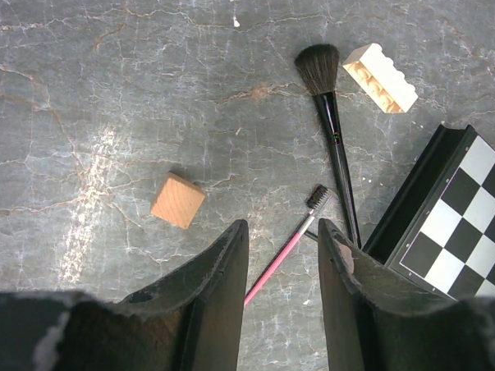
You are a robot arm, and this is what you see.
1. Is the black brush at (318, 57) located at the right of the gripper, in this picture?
yes
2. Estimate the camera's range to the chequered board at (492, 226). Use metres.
around 0.356 metres
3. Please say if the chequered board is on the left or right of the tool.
right
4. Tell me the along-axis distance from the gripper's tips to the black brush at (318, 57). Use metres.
around 0.181 metres
